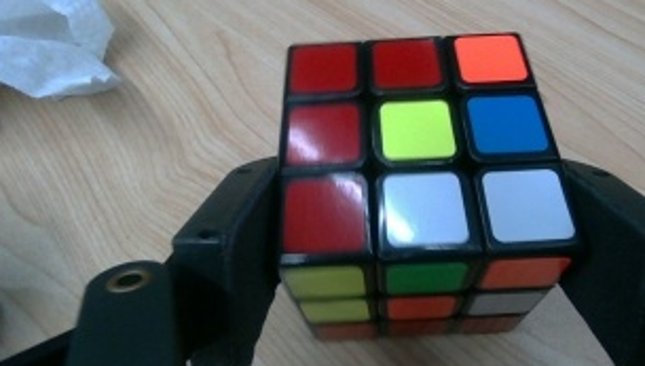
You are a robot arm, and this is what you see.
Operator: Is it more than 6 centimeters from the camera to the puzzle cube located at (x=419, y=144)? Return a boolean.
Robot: True
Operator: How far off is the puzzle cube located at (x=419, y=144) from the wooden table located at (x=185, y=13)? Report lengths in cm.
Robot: About 16.6 centimeters.
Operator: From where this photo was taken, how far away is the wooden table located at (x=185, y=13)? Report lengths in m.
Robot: About 0.210 meters.
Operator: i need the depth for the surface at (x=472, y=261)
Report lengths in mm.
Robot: About 70 millimeters.
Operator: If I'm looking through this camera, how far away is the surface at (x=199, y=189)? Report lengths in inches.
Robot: About 6.3 inches.
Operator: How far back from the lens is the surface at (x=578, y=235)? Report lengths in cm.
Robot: About 6.9 centimeters.
